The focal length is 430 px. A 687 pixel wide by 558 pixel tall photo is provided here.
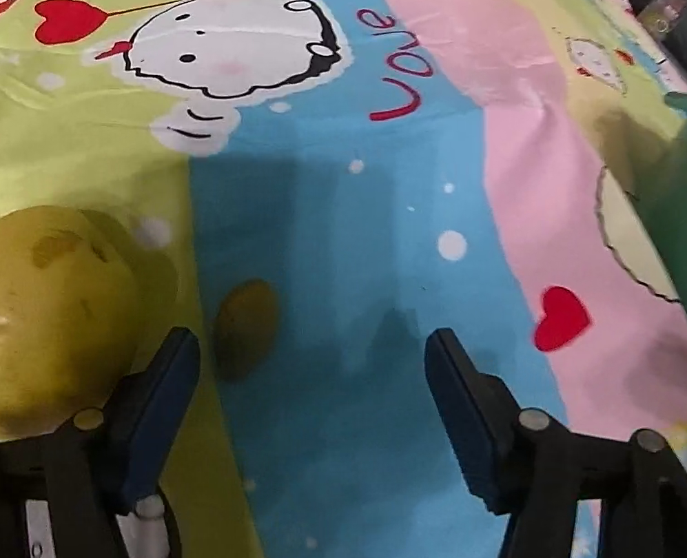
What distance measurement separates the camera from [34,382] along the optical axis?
0.236 ft

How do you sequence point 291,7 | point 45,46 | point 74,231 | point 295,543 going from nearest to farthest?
point 74,231, point 295,543, point 45,46, point 291,7

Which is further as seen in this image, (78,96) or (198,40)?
(198,40)

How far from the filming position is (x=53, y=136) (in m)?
0.113

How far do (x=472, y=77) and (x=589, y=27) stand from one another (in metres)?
0.287

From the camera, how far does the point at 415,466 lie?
0.423ft

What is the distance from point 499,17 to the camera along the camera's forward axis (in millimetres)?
246

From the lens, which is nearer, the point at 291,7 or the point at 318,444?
the point at 318,444

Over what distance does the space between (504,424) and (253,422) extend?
3.01 inches

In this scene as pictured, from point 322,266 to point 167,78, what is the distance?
9.2 cm

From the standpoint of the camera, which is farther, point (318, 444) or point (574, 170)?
point (574, 170)

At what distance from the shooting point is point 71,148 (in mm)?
112

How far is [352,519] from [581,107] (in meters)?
0.275

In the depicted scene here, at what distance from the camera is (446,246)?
0.163m

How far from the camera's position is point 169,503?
0.107 m

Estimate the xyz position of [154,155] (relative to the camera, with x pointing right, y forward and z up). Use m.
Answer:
(-0.060, 0.119, 0.038)

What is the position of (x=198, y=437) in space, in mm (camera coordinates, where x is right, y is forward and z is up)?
(-44, 118, -50)

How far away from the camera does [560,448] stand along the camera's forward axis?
0.229 ft

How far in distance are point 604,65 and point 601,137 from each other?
0.372 feet

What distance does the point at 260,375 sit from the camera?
0.425 feet

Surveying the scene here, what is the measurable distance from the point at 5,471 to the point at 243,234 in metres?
0.102

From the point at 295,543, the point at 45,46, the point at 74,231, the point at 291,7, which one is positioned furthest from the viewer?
the point at 291,7

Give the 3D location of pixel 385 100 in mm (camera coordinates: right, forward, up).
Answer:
(17, 154, 69)
